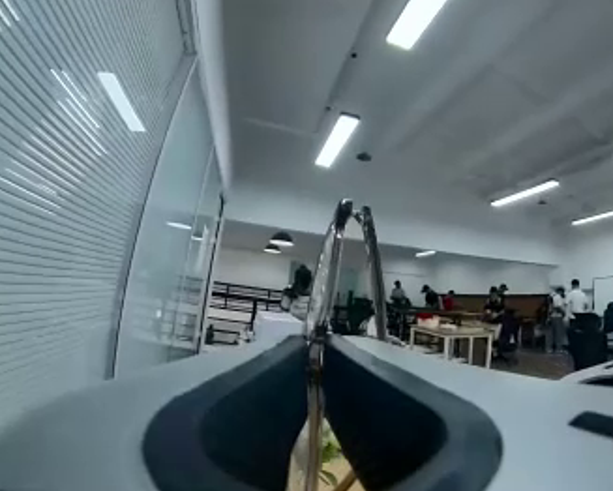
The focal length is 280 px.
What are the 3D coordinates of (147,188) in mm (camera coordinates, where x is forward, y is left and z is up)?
(1151, 713, 238)

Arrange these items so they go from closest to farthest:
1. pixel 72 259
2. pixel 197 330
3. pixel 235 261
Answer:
pixel 72 259
pixel 197 330
pixel 235 261

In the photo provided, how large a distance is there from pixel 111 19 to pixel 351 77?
3.10 meters

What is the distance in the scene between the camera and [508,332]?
15.528 feet

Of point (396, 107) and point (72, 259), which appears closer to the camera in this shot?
point (72, 259)

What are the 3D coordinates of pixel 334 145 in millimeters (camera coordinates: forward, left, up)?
(3143, -330, 1166)

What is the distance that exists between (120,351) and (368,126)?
4103 millimetres

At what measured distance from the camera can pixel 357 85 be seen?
3.16 metres

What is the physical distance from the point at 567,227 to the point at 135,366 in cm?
836.7

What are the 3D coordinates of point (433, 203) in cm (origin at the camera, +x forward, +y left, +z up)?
(510.1, -244.7, 76.2)

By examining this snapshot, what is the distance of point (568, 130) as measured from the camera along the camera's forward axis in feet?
9.98

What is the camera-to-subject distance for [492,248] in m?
5.27

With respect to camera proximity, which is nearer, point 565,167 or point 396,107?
point 396,107

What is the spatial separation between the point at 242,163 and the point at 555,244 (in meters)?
7.20

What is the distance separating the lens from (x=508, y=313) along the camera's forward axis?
4778 millimetres

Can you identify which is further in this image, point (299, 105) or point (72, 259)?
point (299, 105)

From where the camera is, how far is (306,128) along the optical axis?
13.540 feet

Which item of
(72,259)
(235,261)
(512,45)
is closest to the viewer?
(72,259)

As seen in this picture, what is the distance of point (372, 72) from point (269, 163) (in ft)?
7.93

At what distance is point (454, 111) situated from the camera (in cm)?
330.1

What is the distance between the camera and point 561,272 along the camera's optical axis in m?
5.56

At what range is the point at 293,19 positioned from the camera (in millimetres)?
2212

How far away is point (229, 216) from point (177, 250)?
2.81 meters
